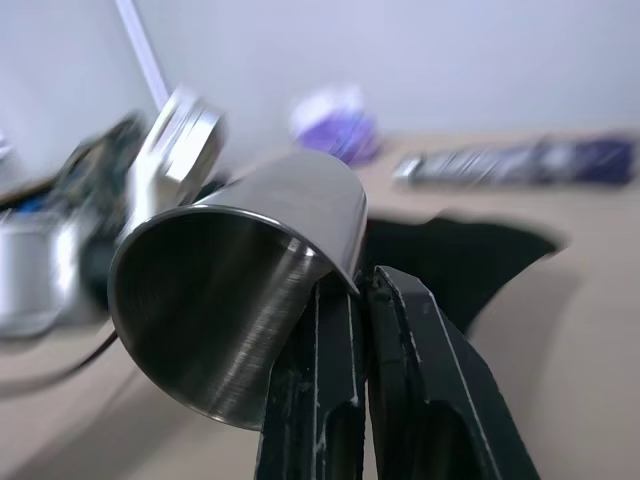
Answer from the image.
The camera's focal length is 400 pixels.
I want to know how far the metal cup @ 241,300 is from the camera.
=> 13.6 cm.
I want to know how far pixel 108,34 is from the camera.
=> 87.3 cm.
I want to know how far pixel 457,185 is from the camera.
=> 46.1 cm.
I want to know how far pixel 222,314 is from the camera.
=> 12.8 cm.
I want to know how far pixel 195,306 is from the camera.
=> 12.2 cm.
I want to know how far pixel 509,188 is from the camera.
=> 42.1 cm.
